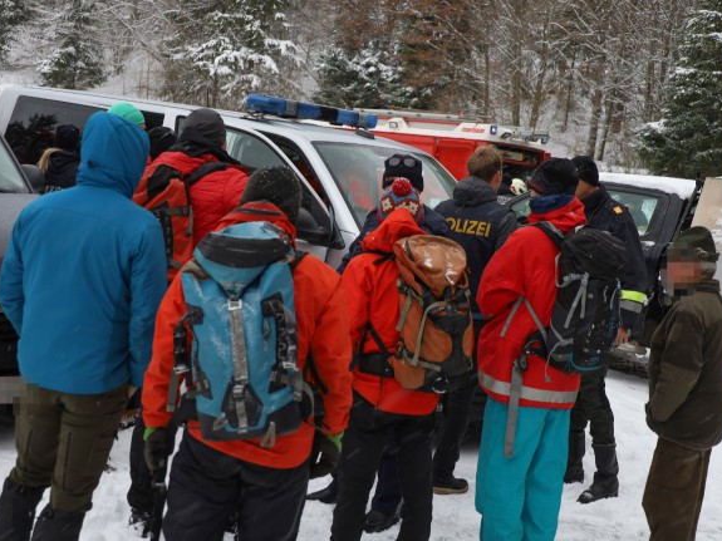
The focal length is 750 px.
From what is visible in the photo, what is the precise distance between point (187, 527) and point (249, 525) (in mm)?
202

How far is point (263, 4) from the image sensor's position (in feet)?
89.6

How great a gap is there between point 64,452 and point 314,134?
3505 millimetres

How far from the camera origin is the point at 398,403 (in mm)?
3309

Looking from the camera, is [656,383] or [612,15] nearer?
[656,383]

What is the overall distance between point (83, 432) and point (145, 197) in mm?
1270

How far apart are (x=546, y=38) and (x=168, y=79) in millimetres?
14141

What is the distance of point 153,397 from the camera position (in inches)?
98.6

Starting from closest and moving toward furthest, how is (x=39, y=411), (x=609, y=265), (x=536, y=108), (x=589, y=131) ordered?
(x=39, y=411) → (x=609, y=265) → (x=536, y=108) → (x=589, y=131)

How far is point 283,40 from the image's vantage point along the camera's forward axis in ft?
91.5

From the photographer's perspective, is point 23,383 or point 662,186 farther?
point 662,186

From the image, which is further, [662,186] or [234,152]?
[662,186]

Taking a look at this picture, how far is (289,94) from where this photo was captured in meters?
30.4

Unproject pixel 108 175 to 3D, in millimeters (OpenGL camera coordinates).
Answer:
(-972, 367, -2880)

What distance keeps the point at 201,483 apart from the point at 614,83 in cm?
2770

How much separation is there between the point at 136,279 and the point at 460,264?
135 cm

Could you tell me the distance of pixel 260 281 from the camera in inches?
92.4

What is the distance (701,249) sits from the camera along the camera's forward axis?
3.48 metres

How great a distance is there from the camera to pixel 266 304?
2316 mm

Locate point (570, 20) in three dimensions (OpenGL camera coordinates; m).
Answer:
(7.70, 9.18, -27.52)

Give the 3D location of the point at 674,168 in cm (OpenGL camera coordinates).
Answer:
(832, 270, -1987)

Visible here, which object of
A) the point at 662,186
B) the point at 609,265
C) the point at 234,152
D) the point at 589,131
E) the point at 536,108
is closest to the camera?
the point at 609,265

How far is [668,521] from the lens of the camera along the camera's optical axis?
3.56 m
